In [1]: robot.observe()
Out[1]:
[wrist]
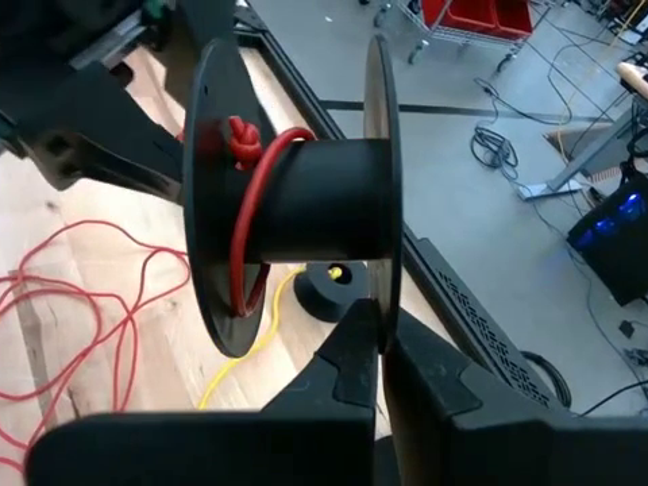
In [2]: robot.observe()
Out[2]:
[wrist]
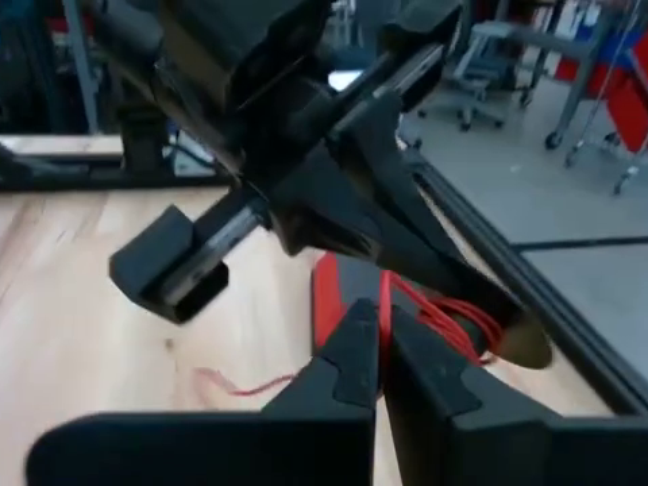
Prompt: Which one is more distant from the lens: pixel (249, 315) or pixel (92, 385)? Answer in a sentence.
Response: Between pixel (249, 315) and pixel (92, 385), the object deeper in the scene is pixel (249, 315).

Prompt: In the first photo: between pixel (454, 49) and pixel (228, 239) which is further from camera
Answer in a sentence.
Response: Between pixel (454, 49) and pixel (228, 239), the more distant from the lens is pixel (454, 49).

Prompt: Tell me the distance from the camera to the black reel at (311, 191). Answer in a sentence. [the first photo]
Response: The z-distance from the camera to the black reel at (311, 191) is 10 cm.

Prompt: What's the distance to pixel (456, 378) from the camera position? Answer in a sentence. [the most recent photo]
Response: The distance between the camera and pixel (456, 378) comes out to 7 cm.

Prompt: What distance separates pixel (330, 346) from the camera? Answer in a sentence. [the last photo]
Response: Looking through the camera, pixel (330, 346) is about 8 cm away.

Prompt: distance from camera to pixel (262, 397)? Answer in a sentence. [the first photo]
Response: The picture puts pixel (262, 397) at a depth of 34 cm.

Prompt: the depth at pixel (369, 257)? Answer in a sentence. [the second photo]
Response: The camera depth at pixel (369, 257) is 18 cm.

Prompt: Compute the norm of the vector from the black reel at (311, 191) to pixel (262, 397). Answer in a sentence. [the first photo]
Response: From the black reel at (311, 191) to pixel (262, 397) it is 28 cm.

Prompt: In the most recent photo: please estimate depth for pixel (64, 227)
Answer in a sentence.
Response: Looking through the camera, pixel (64, 227) is about 47 cm away.

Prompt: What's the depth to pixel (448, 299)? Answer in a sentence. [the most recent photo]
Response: In camera coordinates, pixel (448, 299) has a depth of 17 cm.

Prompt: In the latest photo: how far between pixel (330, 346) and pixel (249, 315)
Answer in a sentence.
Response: From pixel (330, 346) to pixel (249, 315) it is 31 cm.

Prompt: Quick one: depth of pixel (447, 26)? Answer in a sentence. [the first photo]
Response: From where the picture was taken, pixel (447, 26) is about 288 cm away.

